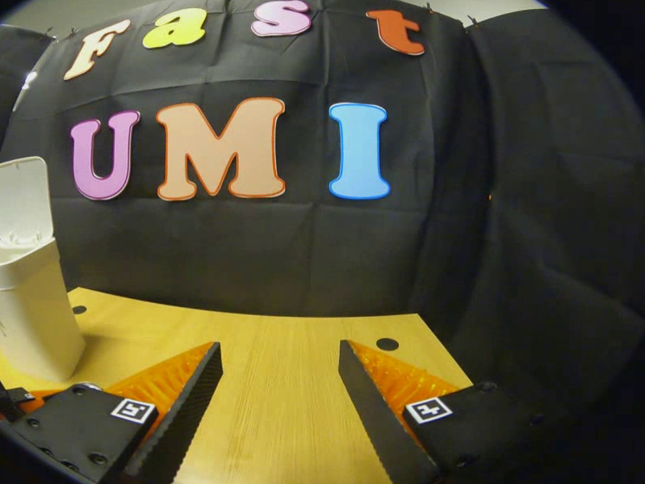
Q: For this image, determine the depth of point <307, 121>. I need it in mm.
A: 606 mm
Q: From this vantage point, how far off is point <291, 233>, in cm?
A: 65.4 cm
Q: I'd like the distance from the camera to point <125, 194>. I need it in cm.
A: 58.6 cm
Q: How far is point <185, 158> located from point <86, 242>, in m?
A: 0.462 m
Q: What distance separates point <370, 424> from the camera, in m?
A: 0.088 m
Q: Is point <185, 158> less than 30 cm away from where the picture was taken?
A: no
